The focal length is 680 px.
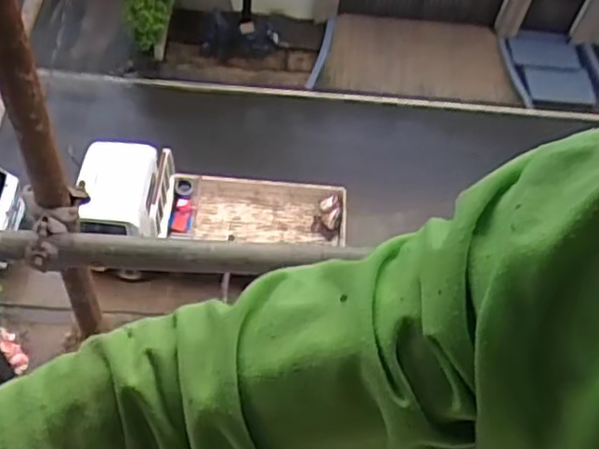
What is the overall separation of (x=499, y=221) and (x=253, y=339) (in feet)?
0.346

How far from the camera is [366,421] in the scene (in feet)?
0.848

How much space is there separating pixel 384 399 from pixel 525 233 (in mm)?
76

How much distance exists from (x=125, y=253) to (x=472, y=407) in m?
0.755

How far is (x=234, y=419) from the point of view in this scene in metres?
0.263

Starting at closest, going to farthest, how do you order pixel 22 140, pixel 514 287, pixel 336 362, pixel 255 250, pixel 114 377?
1. pixel 514 287
2. pixel 336 362
3. pixel 114 377
4. pixel 22 140
5. pixel 255 250

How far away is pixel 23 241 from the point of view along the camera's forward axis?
90.4cm

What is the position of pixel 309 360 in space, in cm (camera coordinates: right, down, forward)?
(0.4, 5.1, 25.5)

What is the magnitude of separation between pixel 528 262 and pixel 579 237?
0.017 metres

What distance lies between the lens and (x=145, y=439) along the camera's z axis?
0.917ft

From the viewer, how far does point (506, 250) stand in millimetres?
231

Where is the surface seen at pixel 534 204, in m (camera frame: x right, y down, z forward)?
(0.081, -0.007, 0.236)

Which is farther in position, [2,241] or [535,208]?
[2,241]

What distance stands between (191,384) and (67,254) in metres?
0.709

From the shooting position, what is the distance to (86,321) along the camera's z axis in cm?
117.7

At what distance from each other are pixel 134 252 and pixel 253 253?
16.7cm

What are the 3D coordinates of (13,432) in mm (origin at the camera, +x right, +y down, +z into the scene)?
(-117, 85, 272)

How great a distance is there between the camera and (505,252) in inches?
9.02

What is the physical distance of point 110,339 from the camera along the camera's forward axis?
296 millimetres

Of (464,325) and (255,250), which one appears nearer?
(464,325)

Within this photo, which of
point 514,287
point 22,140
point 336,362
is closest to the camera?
point 514,287

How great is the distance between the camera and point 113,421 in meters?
0.280

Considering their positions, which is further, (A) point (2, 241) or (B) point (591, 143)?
(A) point (2, 241)
